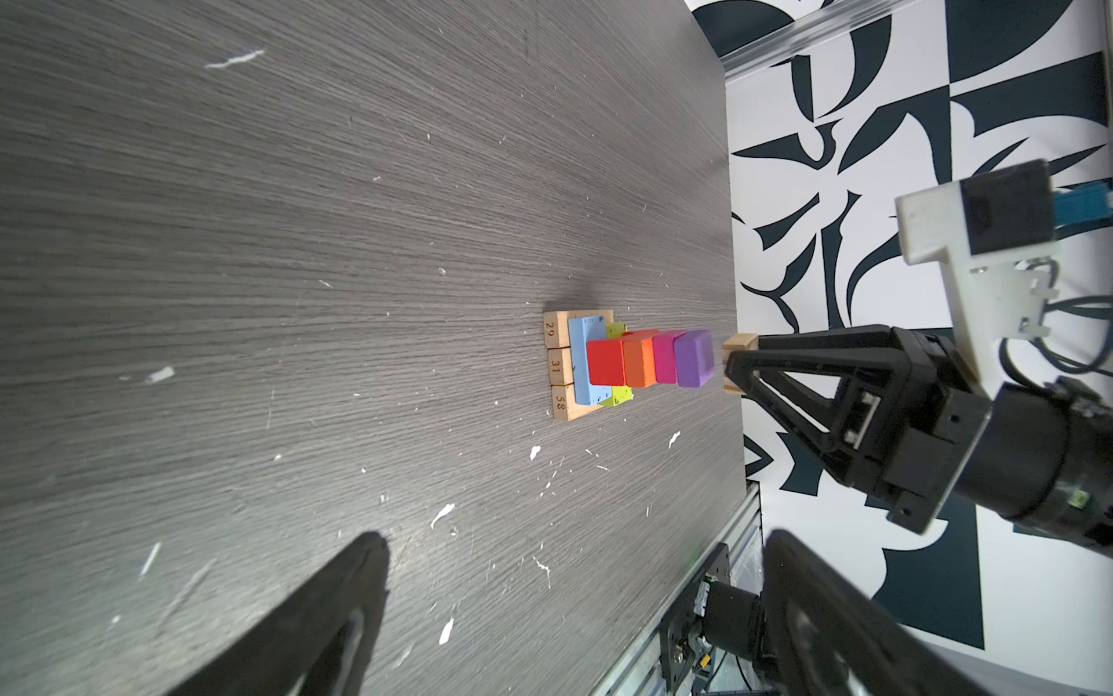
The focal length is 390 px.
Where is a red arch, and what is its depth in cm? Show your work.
Position in the image: (604, 361)
Edges: (603, 340), (609, 385)
Size in the image = √((609 - 603)² + (385 - 340)²) = 45 px
True size ≈ 3.0 cm
Depth = focal length · true size / size in the image = 390 · 3.0 / 45 = 26.0 cm
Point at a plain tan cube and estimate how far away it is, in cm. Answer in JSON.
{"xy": [739, 343], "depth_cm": 23.5}
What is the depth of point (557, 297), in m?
0.301
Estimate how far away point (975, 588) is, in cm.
56.2
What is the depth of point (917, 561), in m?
0.598
